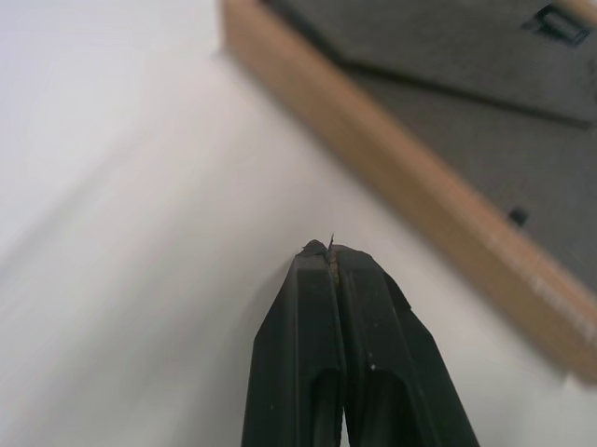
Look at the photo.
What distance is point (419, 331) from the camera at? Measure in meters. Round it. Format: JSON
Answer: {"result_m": 0.07}
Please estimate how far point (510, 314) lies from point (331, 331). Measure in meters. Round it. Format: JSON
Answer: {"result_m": 0.08}
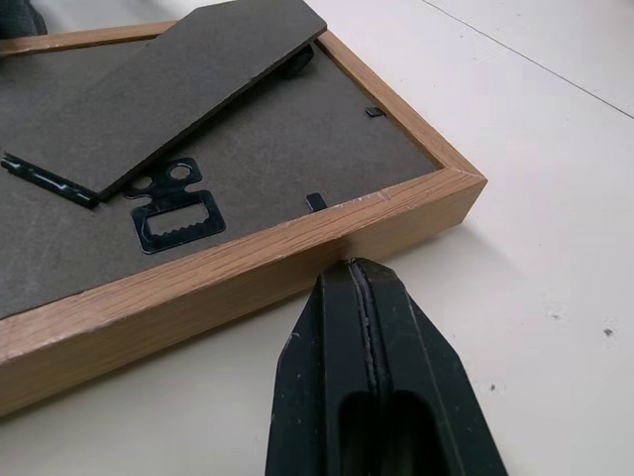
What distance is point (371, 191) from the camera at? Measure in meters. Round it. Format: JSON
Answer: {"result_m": 0.11}
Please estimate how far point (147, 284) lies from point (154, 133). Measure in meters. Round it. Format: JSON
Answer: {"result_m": 0.05}
